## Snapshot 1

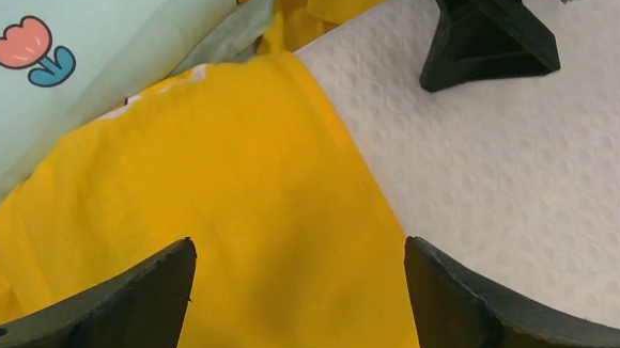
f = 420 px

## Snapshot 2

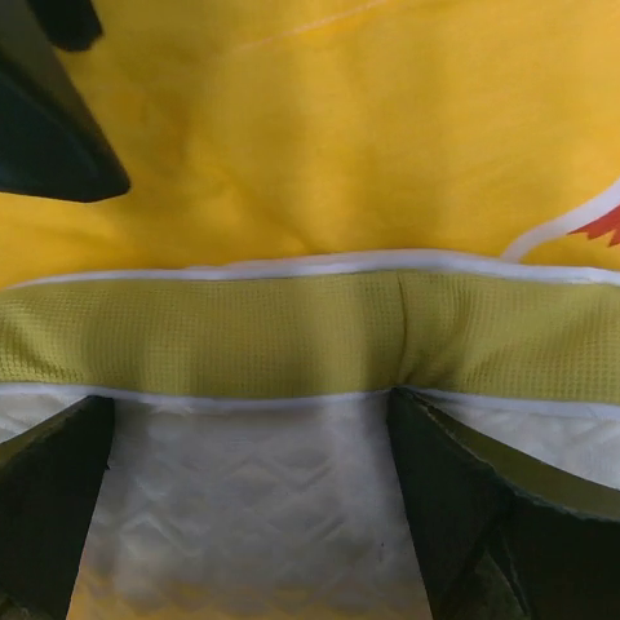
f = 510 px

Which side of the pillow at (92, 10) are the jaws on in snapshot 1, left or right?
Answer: right
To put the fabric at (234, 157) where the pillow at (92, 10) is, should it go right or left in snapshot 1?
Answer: left
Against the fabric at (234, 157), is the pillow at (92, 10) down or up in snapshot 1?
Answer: up
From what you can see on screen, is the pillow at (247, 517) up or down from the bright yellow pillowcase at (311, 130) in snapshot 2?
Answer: down
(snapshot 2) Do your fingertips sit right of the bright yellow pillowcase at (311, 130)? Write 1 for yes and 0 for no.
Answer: 0
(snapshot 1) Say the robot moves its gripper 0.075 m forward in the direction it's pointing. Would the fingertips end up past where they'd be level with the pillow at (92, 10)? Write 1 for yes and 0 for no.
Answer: 0
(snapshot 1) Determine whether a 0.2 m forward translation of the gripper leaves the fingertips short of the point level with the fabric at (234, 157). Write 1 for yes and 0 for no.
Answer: 0
